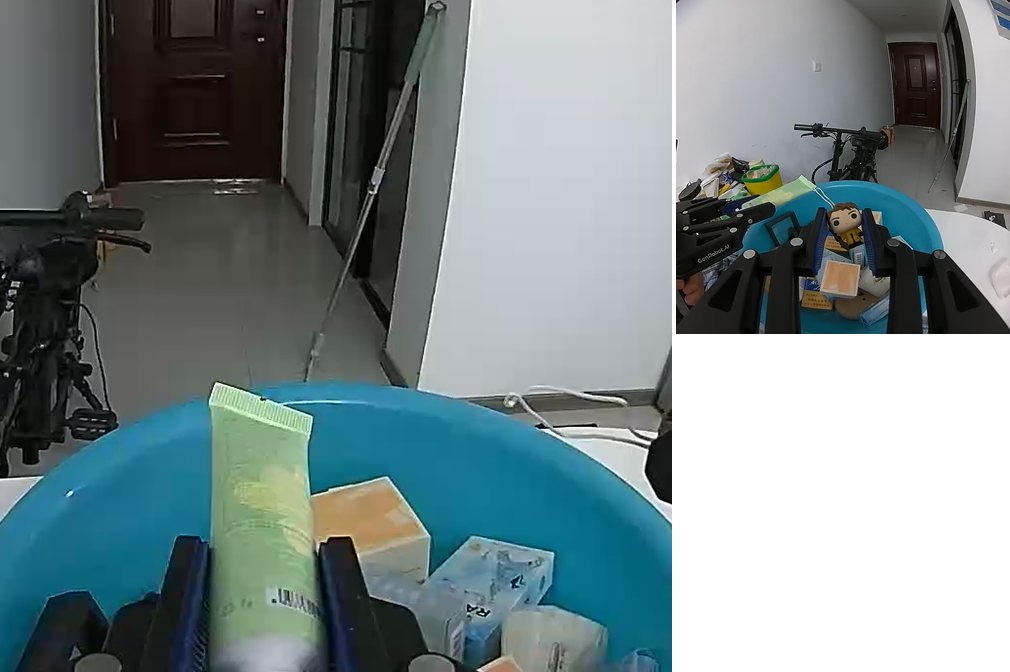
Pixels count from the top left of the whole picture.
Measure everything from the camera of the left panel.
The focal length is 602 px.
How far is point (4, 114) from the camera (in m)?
1.713
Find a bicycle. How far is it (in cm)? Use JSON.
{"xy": [30, 326], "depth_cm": 121.6}
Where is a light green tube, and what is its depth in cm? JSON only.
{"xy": [265, 521], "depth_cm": 12.3}
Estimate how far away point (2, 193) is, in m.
1.765
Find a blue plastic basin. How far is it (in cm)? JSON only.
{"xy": [69, 551], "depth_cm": 27.1}
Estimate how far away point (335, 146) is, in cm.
291.0
